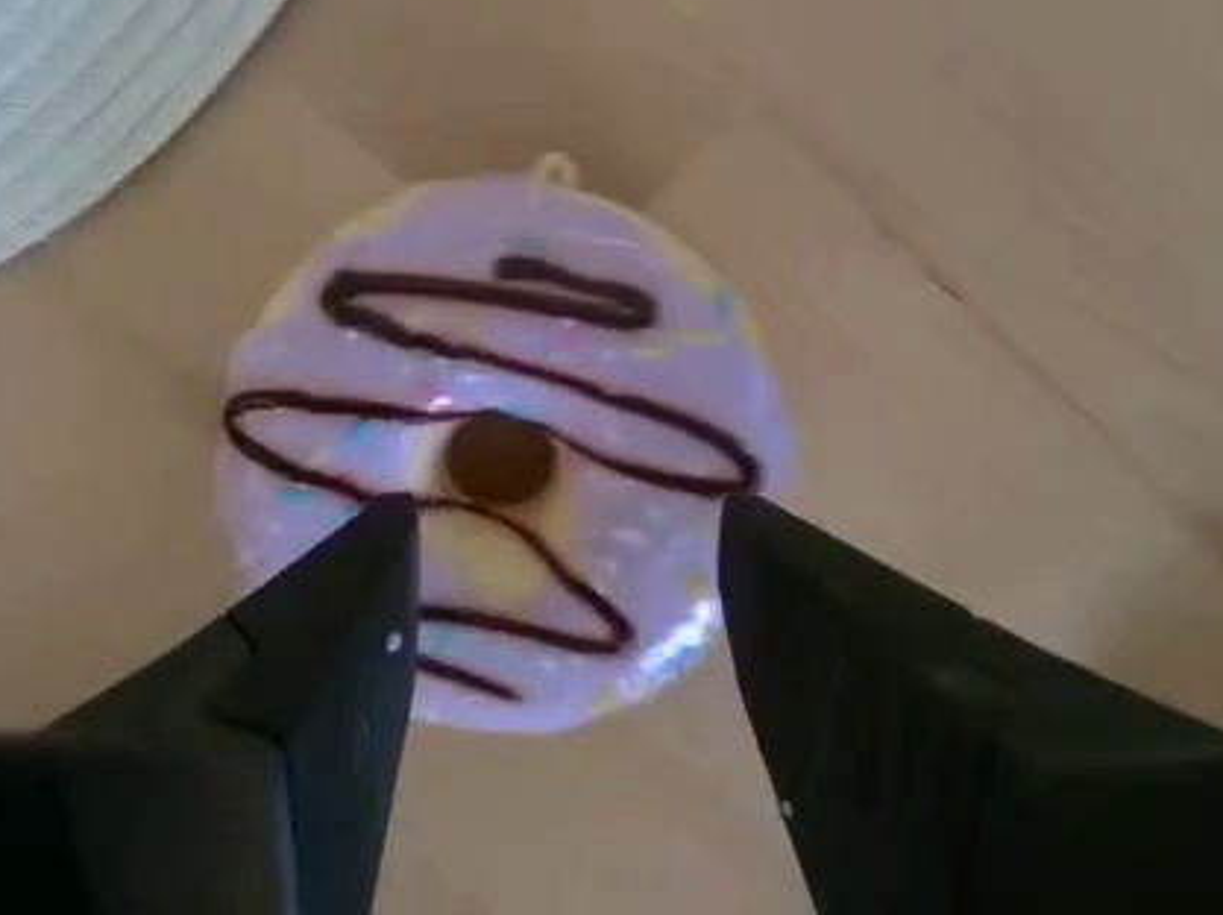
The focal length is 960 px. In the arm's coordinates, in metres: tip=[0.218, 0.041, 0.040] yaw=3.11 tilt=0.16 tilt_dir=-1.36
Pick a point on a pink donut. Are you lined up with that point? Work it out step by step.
Pink donut: pixel (500, 432)
Going straight down, the gripper lands at: (584, 513)
Offset right in the picture ≈ -0.011 m
Offset up in the picture ≈ 0.010 m
Picture right, in the arm's axes = (cos(yaw), sin(yaw)) = (cos(3.11), sin(3.11)) = (-1.000, 0.032)
Picture up, in the arm's axes = (-sin(yaw), cos(yaw)) = (-0.032, -1.000)
Move = offset right × picture right + offset up × picture up = -0.011 × (-1.000, 0.032) + 0.010 × (-0.032, -1.000) = (0.011, -0.010) m
Goal = tip + move = (0.218, 0.041) + (0.011, -0.010) = (0.229, 0.031) m
Distance to move = √(0.011² + (-0.010)²) = 0.015 m
Lined up (within 0.02 m)? 0.015 < 0.02, so yes
